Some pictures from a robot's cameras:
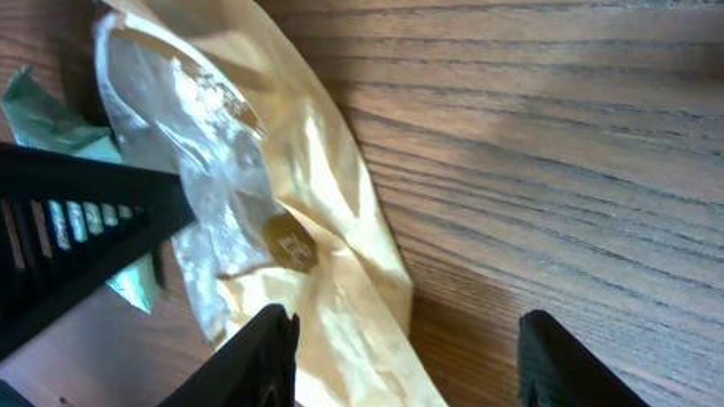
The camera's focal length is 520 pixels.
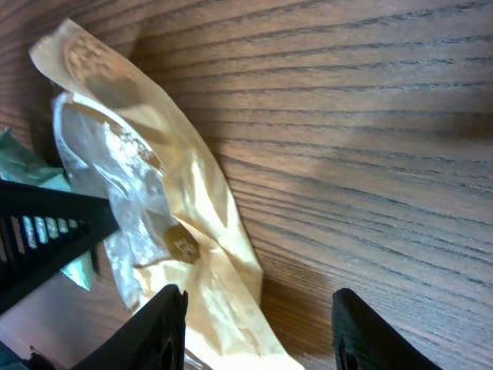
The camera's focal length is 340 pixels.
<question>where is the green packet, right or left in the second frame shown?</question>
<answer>left</answer>
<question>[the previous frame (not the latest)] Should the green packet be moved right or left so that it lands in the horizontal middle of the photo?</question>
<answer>right</answer>
